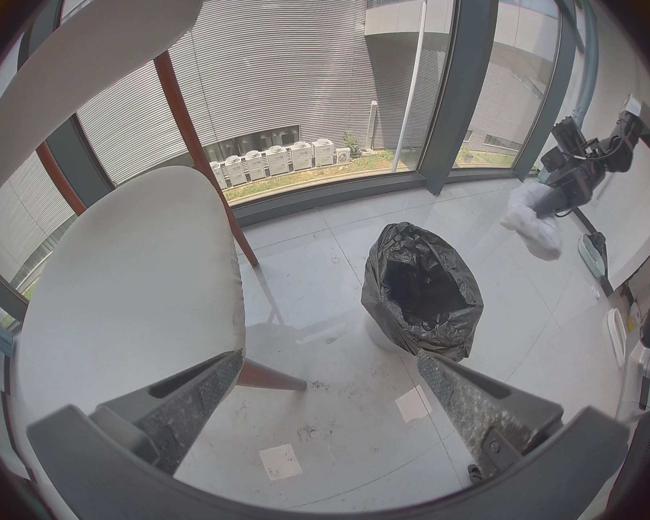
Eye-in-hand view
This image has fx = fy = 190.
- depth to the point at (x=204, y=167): 31 centimeters
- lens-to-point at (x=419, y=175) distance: 92 centimeters
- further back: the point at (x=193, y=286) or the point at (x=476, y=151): the point at (x=476, y=151)
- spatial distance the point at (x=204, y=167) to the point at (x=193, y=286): 32 centimeters
